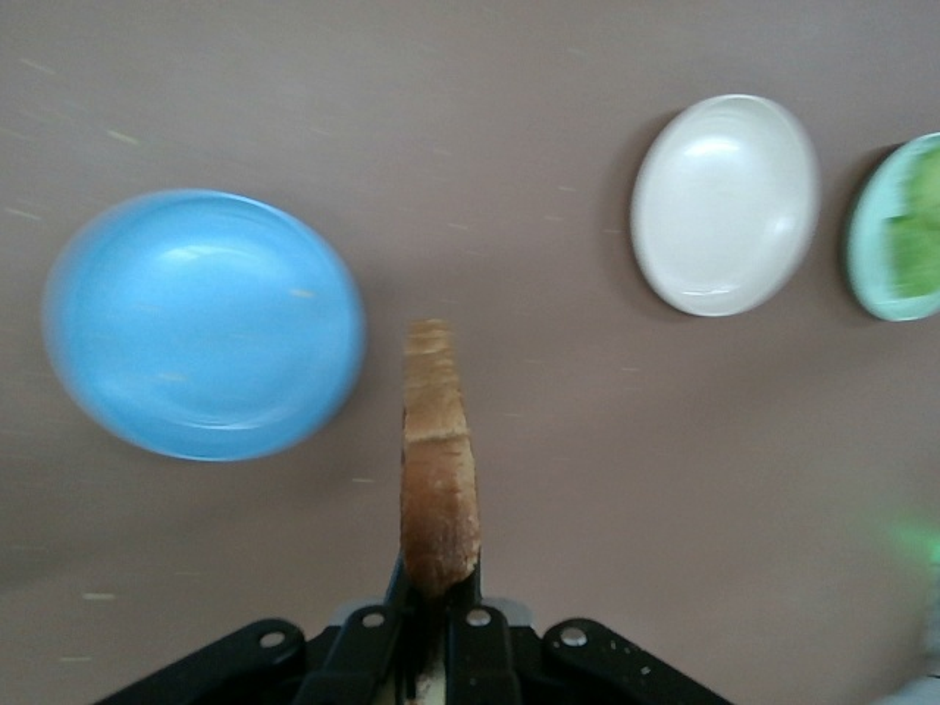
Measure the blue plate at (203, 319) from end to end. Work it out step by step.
Physical span: about 19.5 cm
Edges: (203, 191), (203, 458)
Apparent span = 458 - 191 = 267 px
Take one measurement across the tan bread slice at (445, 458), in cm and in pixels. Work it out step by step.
Physical span: about 1.6 cm
Edges: (403, 458), (472, 458)
Apparent span = 472 - 403 = 69 px
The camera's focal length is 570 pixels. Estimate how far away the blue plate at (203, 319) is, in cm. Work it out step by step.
Distance from the camera = focal length * physical span / apparent span = 570 * 19.5 / 267 = 41.6 cm
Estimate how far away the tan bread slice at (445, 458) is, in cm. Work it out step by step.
Distance from the camera = focal length * physical span / apparent span = 570 * 1.6 / 69 = 13.2 cm
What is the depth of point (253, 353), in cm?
43.5
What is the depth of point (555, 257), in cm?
50.3
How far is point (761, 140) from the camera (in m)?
0.53
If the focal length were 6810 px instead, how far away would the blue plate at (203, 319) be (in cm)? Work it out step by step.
Distance from the camera = focal length * physical span / apparent span = 6810 * 19.5 / 267 = 497.4 cm
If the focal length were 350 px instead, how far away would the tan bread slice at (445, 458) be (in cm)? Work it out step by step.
Distance from the camera = focal length * physical span / apparent span = 350 * 1.6 / 69 = 8.1 cm
